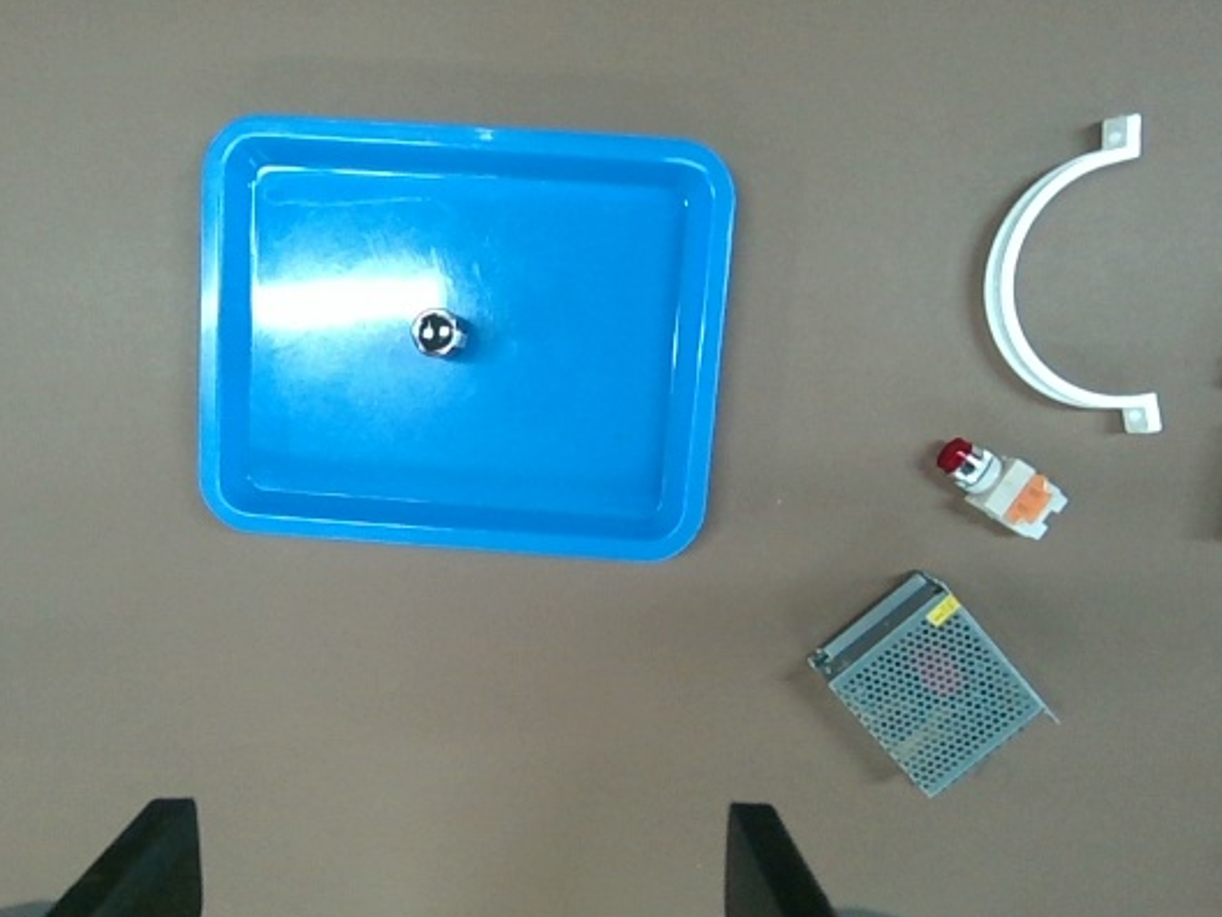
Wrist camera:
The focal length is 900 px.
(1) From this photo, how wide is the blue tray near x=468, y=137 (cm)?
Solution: About 33.7 centimetres.
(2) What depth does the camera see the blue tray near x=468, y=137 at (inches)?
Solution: About 21.8 inches.
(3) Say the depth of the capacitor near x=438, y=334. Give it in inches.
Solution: About 21.8 inches.
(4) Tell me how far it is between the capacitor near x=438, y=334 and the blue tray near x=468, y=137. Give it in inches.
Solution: About 4.9 inches.
